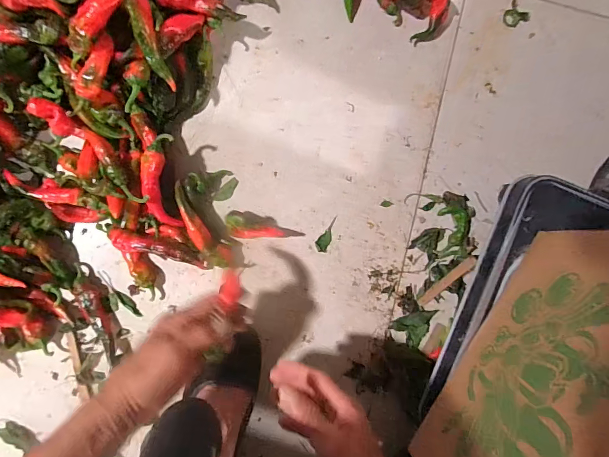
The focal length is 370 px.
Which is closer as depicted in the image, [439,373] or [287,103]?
[439,373]

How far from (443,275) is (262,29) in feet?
1.36

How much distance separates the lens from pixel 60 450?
27.5cm

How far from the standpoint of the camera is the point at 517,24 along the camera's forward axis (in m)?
0.51

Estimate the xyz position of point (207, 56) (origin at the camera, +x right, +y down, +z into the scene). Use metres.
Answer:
(-0.124, -0.220, 0.466)

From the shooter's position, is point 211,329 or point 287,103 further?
point 287,103

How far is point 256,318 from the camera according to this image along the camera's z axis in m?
0.49

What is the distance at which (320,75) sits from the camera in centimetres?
50.0

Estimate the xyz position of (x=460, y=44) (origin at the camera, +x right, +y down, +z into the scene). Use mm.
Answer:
(213, -252, 508)

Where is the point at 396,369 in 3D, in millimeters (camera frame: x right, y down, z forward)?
(123, 188, 498)

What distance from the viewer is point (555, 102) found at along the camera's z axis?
50.4cm

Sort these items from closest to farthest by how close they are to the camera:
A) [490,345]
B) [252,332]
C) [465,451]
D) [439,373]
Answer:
[465,451]
[490,345]
[439,373]
[252,332]

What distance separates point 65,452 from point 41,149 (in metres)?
0.36

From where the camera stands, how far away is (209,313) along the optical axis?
0.36m

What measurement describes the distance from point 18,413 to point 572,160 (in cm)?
80.0

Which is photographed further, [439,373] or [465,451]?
[439,373]

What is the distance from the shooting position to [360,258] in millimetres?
505

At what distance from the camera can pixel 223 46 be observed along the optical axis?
19.04 inches

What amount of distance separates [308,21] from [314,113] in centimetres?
12.3

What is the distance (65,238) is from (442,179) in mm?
511

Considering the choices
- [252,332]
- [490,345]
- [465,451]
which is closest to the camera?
[465,451]

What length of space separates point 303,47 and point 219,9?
119mm

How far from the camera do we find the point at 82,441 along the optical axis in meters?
0.28
